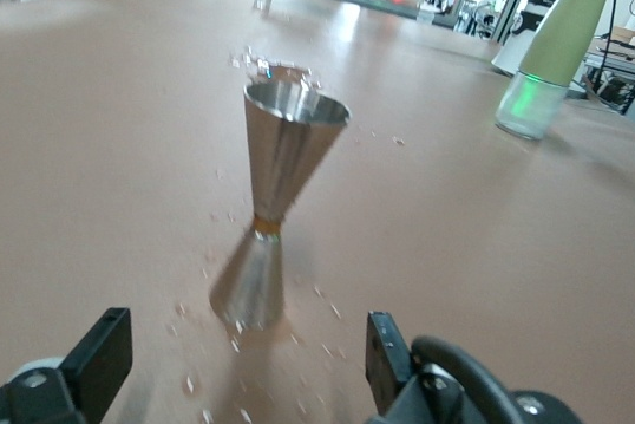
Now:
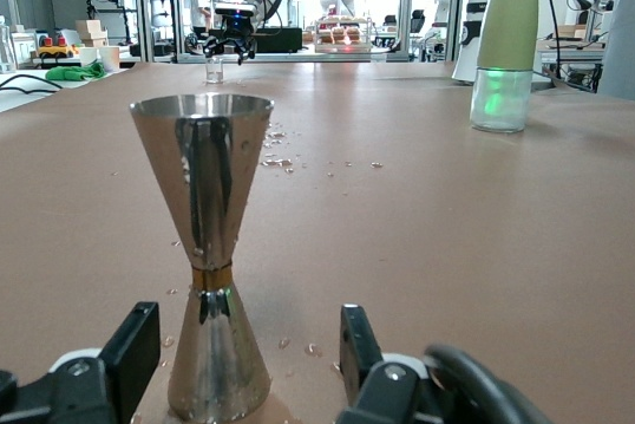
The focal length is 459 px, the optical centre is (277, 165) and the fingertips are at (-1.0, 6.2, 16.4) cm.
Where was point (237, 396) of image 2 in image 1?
[263, 313]
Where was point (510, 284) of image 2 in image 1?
[485, 280]
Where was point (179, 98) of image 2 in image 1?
[278, 86]
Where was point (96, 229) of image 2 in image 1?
[148, 144]
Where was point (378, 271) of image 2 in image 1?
[380, 240]
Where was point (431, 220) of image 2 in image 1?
[434, 207]
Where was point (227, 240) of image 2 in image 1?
[285, 201]
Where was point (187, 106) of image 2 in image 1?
[282, 97]
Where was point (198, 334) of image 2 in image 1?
[245, 263]
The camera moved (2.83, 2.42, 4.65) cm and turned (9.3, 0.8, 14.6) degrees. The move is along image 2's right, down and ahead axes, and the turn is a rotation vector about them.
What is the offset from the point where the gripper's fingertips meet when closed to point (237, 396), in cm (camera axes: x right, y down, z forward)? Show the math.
In image 1: (263, 313)
Lens distortion: small
Without the rotation = (263, 313) rotated by (-9.3, -0.8, -14.6) degrees = (306, 399)
Shift in x = 306 - 237 = 69 px
Pixels from centre = 306 - 277 = 29 px
Depth = (focal length · move right - pixels from centre · move ahead) / shift = (459 · 2.83 - 29 · 4.65) / 69 = (1298.97 - 134.85) / 69 = 1164.12 / 69 = 16.9 cm
Right of the camera = (x - centre x) · depth / focal length = (237 - 277) · 16.9 / 459 = -1.5 cm
Down from the camera = (y - centre y) · depth / focal length = (396 - 165) · 16.9 / 459 = 8.5 cm
From the fingertips = (right, down, depth) - fingertips = (-1.5, 8.5, 16.9) - (-1.0, 6.2, 16.4) = (-0.5, 2.3, 0.5) cm
If I closed now, would that point be between the fingertips? no
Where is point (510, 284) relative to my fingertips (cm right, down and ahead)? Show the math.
In image 1: (485, 280)
Lens distortion: small
Without the rotation = (485, 280) rotated by (-9.3, -0.8, -14.6) degrees = (519, 302)
Shift in y = 302 - 284 = 18 px
Pixels from centre = 302 - 165 = 137 px
Depth = (focal length · move down - pixels from centre · move ahead) / shift = (459 · 2.42 - 137 · 4.65) / 18 = (1110.78 - 637.05) / 18 = 473.73 / 18 = 26.3 cm
Right of the camera ≈ 13.5 cm
Down from the camera ≈ 6.8 cm
From the fingertips = (right, down, depth) - fingertips = (13.5, 6.8, 26.3) - (-1.0, 6.2, 16.4) = (14.5, 0.6, 9.9) cm
If I closed now, would that point be between the fingertips? no
